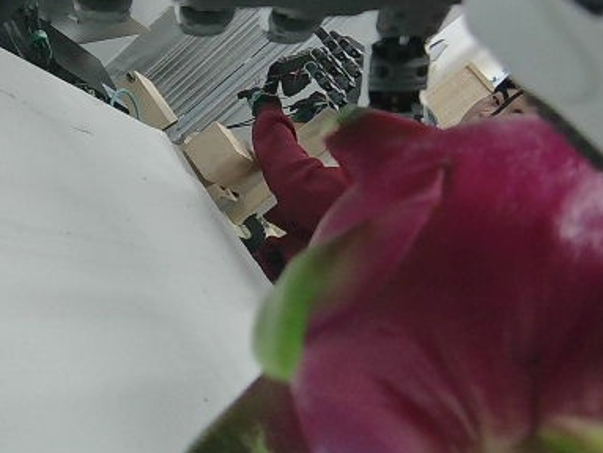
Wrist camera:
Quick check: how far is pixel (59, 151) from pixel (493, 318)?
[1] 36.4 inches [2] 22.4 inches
1
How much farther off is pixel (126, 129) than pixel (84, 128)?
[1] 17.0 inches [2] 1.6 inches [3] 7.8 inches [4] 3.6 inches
3
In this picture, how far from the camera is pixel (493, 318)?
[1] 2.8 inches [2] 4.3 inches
2
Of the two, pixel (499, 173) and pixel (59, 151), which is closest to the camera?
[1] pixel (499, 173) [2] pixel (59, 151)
1
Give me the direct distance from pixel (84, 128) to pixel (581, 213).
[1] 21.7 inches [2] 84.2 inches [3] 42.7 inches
3
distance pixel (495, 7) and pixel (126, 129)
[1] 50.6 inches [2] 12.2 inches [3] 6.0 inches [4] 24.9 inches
1
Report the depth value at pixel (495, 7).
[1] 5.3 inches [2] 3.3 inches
2
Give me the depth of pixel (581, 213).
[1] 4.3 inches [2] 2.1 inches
1
